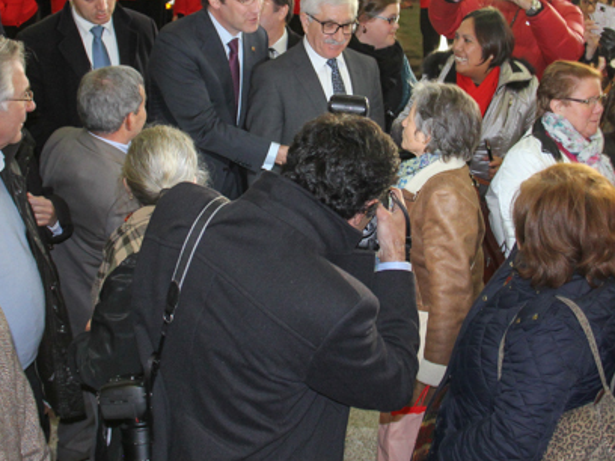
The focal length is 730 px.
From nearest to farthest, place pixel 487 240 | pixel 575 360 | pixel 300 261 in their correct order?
pixel 300 261, pixel 575 360, pixel 487 240

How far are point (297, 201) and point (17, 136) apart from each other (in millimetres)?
1233

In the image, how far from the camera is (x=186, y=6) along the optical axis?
7.58 metres

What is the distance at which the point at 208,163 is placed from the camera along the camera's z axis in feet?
11.7

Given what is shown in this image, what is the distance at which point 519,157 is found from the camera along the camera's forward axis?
2.80 meters

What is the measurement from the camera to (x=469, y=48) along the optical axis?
3.85 m

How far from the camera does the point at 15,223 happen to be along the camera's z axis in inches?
90.4

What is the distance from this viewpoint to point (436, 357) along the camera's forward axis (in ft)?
8.03

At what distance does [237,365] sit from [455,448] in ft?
2.35

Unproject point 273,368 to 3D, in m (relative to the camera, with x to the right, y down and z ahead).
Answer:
(-0.07, 0.28, 1.51)

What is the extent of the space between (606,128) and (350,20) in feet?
5.50

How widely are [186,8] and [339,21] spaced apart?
461 cm

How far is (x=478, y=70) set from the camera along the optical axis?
12.8 feet

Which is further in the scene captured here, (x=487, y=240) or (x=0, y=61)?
(x=487, y=240)

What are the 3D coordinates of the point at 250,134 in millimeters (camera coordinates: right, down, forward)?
(-260, -441, 3357)

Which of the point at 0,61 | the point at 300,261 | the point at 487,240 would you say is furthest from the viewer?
the point at 487,240

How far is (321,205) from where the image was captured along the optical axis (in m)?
1.54

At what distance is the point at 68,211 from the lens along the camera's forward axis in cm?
269

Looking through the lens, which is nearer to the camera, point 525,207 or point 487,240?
point 525,207

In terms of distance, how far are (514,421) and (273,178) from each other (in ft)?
2.75

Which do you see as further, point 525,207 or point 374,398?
point 525,207

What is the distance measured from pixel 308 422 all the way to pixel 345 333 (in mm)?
284

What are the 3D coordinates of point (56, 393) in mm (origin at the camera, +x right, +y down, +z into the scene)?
(-865, 563, 2516)
